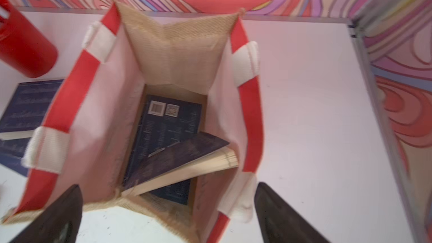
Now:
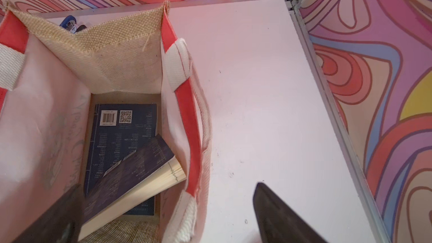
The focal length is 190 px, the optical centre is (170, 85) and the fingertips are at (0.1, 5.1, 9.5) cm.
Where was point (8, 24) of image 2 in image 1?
[111, 12]
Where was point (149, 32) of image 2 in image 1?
[219, 34]
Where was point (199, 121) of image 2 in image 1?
[263, 116]
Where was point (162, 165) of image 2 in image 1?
[217, 149]
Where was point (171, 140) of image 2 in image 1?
[222, 133]
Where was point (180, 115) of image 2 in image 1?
[241, 109]
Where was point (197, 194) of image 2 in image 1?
[256, 173]
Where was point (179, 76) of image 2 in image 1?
[246, 73]
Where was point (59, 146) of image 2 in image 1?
[118, 121]
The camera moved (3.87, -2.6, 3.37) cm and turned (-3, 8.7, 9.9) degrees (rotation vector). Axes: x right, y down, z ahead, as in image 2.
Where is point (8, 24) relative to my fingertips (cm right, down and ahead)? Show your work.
Match in image 1: (111, 12)
Lens distortion: small
Without the rotation = (111, 12) rotated by (3, -8.7, -9.9) degrees = (62, 10)
Disparity in x = 62 - 8 = 54 px
Pixels from centre = 62 - 170 = -108 px
Depth = (focal length · move right - pixels from centre · move ahead) / disparity = (190 · 3.87 - (-108) · 3.37) / 54 = (735.3 - (-363.96)) / 54 = 1099.26 / 54 = 20.4 cm
Right of the camera ≈ -17.3 cm
Down from the camera ≈ -6.1 cm
Offset = (right, down, depth) - fingertips = (-17.3, -6.1, 20.4) - (0.1, 5.1, 9.5) = (-17.4, -11.2, 10.9) cm
If I closed now, would that point be between the fingertips? no
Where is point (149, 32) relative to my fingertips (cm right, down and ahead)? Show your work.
Match in image 1: (219, 34)
Lens distortion: small
Without the rotation = (219, 34) rotated by (3, -8.7, -9.9) degrees = (180, 19)
Disparity in x = 180 - 149 = 31 px
Pixels from centre = 180 - 170 = 10 px
Depth = (focal length · move right - pixels from centre · move ahead) / disparity = (190 · 3.87 - 10 · 3.37) / 31 = (735.3 - 33.7) / 31 = 701.6 / 31 = 22.6 cm
Right of the camera ≈ -2.5 cm
Down from the camera ≈ -5.9 cm
Offset = (right, down, depth) - fingertips = (-2.5, -5.9, 22.6) - (0.1, 5.1, 9.5) = (-2.6, -11.0, 13.1) cm
If I closed now, would that point be between the fingertips? no
